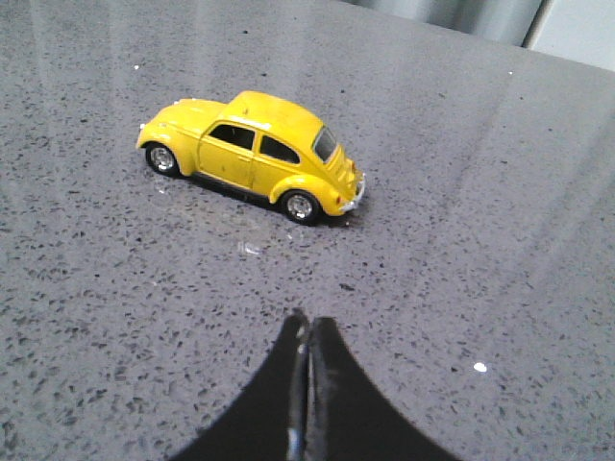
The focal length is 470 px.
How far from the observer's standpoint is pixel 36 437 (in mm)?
124

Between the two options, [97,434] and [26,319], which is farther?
[26,319]

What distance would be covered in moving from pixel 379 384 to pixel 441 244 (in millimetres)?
92

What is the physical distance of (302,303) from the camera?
0.589 feet

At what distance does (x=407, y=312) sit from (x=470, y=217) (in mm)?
89

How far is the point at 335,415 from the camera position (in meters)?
0.072

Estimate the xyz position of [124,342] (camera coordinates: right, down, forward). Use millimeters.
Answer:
(-60, 39, 151)

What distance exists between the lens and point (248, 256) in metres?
0.194

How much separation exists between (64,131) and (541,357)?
240 mm

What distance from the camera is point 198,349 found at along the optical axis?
15.5 centimetres

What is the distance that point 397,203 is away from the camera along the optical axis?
0.818 ft

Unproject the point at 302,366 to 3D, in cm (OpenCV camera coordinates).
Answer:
(-0.2, 2.7, 8.7)

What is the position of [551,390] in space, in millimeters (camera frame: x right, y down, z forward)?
(87, 61, 171)

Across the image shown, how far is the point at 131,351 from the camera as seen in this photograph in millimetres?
149

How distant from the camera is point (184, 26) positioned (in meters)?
0.395

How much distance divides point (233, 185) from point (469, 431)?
0.137 meters

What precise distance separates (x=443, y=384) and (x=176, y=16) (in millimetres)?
376

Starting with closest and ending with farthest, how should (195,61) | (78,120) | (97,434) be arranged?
1. (97,434)
2. (78,120)
3. (195,61)

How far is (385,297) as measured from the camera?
0.628ft

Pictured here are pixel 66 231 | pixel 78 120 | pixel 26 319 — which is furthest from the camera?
pixel 78 120

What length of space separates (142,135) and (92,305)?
91 millimetres

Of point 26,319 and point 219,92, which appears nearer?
point 26,319

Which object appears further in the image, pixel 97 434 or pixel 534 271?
pixel 534 271
